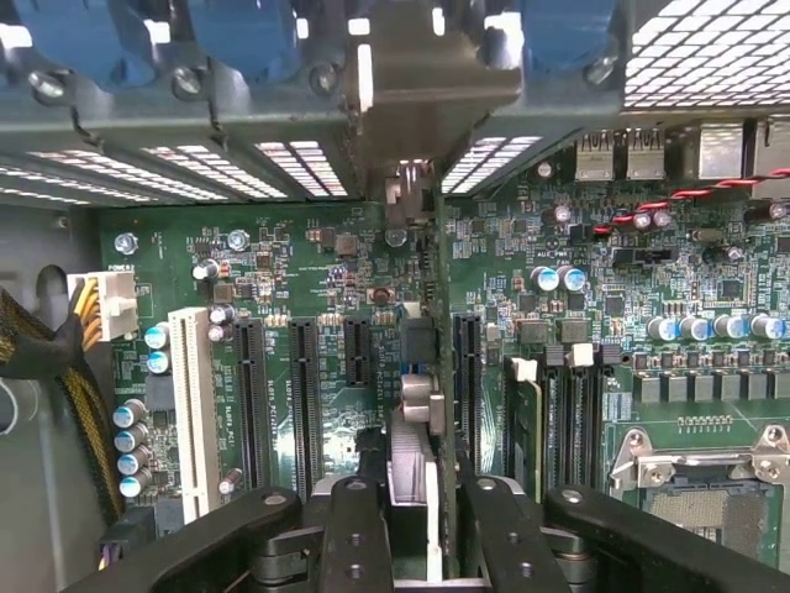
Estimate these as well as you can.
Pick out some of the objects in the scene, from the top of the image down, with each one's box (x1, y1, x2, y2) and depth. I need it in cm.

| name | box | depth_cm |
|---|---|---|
| cylindrical capacitor | [193, 259, 220, 280] | 17.6 |
| cylindrical capacitor | [531, 266, 559, 292] | 17.8 |
| cylindrical capacitor | [557, 266, 586, 292] | 17.8 |
| white power connector | [67, 271, 138, 342] | 16.8 |
| white expansion slot | [168, 308, 221, 524] | 17.3 |
| black expansion slot | [453, 314, 483, 473] | 17.8 |
| cylindrical capacitor | [750, 315, 786, 340] | 18.4 |
| cylindrical capacitor | [713, 315, 748, 339] | 18.2 |
| cylindrical capacitor | [647, 316, 678, 341] | 18.3 |
| cylindrical capacitor | [679, 316, 710, 341] | 18.2 |
| black expansion slot | [343, 316, 372, 387] | 17.9 |
| black expansion slot | [289, 318, 323, 500] | 18.1 |
| black expansion slot | [233, 319, 276, 489] | 18.4 |
| cylindrical capacitor | [143, 322, 169, 350] | 17.6 |
| cylindrical capacitor | [147, 351, 170, 374] | 17.8 |
| cylindrical capacitor | [112, 399, 147, 429] | 18.0 |
| cylindrical capacitor | [114, 424, 148, 453] | 18.1 |
| cylindrical capacitor | [117, 446, 152, 476] | 18.2 |
| cylindrical capacitor | [118, 467, 152, 498] | 18.2 |
| cylindrical capacitor | [218, 468, 243, 495] | 18.3 |

